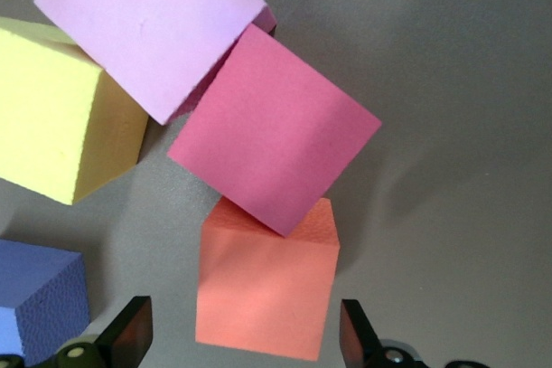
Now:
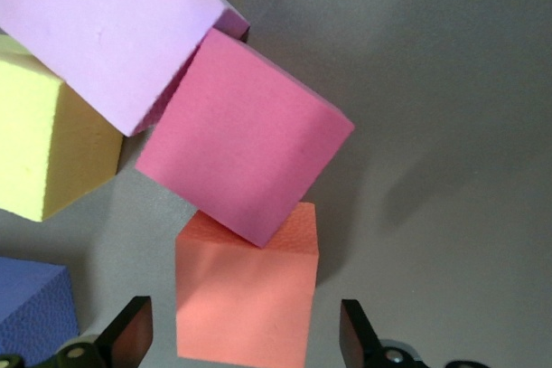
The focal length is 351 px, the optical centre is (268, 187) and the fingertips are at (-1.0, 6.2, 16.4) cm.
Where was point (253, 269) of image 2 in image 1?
[274, 259]
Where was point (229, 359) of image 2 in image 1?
[246, 345]
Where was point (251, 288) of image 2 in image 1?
[271, 276]
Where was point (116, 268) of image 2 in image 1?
[131, 256]
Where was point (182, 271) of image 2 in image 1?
[206, 258]
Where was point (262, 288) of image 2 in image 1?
[282, 277]
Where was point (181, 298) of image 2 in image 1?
[203, 284]
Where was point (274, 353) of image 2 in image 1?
[290, 341]
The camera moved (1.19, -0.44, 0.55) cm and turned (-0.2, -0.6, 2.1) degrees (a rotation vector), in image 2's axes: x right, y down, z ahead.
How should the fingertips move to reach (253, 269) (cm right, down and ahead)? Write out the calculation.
Match in image 1: (274, 259)
Lens distortion: small
With the camera's turn undone = (274, 259) rotated by (0.2, 0.6, -2.1) degrees = (280, 257)
Disparity in x = 280 - 253 = 27 px
Pixels from centre = 280 - 268 = 12 px
Depth = (focal length × move right - pixels from centre × move ahead) / disparity = (351 × 1.19 - 12 × 0.55) / 27 = (417.69 - 6.6) / 27 = 411.09 / 27 = 15.2 cm
Right of the camera = (x - centre x) × depth / focal length = (253 - 268) × 15.2 / 351 = -0.6 cm
Down from the camera = (y - centre y) × depth / focal length = (269 - 187) × 15.2 / 351 = 3.6 cm
From the fingertips = (right, down, depth) - fingertips = (-0.6, 3.6, 15.2) - (-1.0, 6.2, 16.4) = (0.4, -2.6, -1.2) cm
Between the fingers? no
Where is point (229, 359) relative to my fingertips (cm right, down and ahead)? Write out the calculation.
Match in image 1: (246, 345)
Lens distortion: small
With the camera's turn undone = (246, 345) rotated by (0.2, 0.6, -2.1) degrees = (255, 344)
Disparity in x = 255 - 229 = 26 px
Pixels from centre = 255 - 268 = -13 px
Depth = (focal length × move right - pixels from centre × move ahead) / disparity = (351 × 1.19 - (-13) × 0.55) / 26 = (417.69 - (-7.15)) / 26 = 424.84 / 26 = 16.3 cm
Right of the camera = (x - centre x) × depth / focal length = (229 - 268) × 16.3 / 351 = -1.8 cm
Down from the camera = (y - centre y) × depth / focal length = (359 - 187) × 16.3 / 351 = 8.0 cm
From the fingertips = (right, down, depth) - fingertips = (-1.8, 8.0, 16.3) - (-1.0, 6.2, 16.4) = (-0.8, 1.8, -0.1) cm
Between the fingers? maybe
